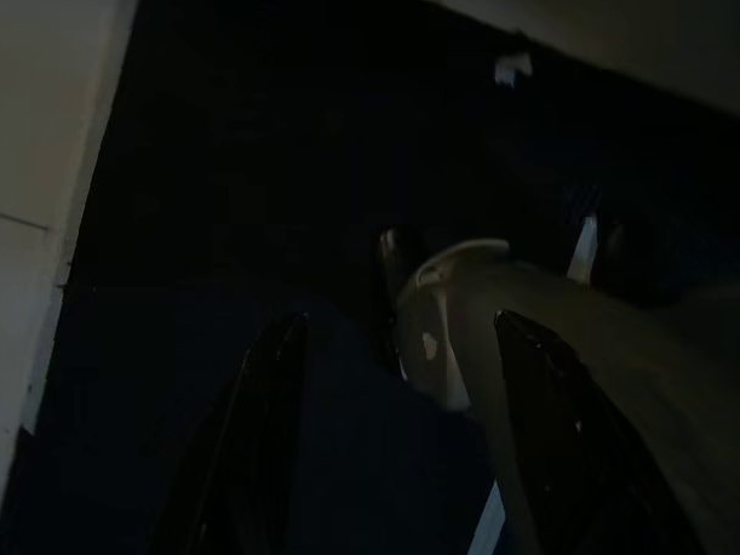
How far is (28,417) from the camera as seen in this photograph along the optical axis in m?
0.60

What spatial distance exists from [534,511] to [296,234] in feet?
1.85

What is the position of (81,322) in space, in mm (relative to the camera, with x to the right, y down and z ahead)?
(-354, 56, 606)

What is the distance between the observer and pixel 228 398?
0.08 metres

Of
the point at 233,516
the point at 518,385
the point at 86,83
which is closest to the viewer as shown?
the point at 233,516

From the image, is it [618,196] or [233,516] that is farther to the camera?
[618,196]

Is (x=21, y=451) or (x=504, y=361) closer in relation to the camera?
(x=504, y=361)

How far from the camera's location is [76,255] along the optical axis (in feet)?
1.97

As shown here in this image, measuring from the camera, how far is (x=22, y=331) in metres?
0.59

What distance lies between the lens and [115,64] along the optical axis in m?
0.59

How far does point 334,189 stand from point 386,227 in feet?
0.27

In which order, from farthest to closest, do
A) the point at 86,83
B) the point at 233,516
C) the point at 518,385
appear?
the point at 86,83 > the point at 518,385 > the point at 233,516

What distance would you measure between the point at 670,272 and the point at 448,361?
55.0 centimetres

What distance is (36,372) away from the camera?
0.60m

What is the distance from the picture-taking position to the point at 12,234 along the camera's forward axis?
580 mm

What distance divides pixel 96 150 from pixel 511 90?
51.6 cm

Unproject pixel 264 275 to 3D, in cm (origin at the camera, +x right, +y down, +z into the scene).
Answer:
(-13.5, -0.3, 63.6)

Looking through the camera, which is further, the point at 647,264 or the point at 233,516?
the point at 647,264

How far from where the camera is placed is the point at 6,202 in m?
0.58

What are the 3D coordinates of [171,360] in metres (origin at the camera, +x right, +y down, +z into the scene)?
(-0.253, 0.105, 0.629)

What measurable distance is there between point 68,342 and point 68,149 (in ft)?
0.76

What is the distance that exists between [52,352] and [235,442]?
0.65m

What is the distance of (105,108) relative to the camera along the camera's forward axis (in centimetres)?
59.0
